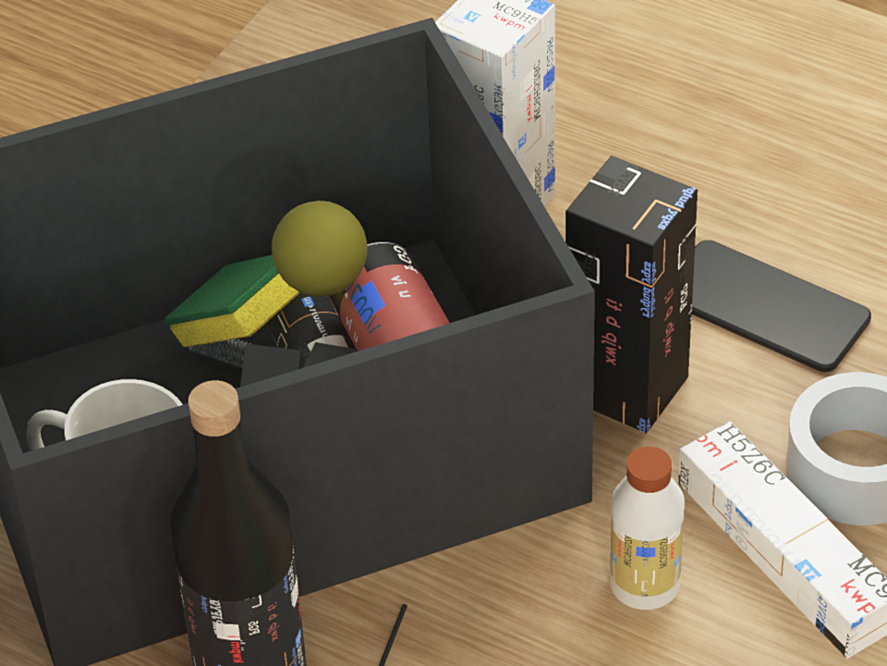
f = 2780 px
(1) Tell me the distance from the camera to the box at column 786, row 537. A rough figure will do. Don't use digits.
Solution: One hundred ninety-three centimetres.
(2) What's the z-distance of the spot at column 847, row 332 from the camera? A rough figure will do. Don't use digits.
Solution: Two hundred ten centimetres.
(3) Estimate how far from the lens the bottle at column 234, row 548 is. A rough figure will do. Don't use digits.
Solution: One hundred seventy-four centimetres.
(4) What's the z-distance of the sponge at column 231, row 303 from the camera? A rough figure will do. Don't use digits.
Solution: One hundred ninety-seven centimetres.
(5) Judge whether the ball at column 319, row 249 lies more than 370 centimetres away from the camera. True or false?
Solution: False.
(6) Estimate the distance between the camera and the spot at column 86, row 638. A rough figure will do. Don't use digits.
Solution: One hundred ninety centimetres.
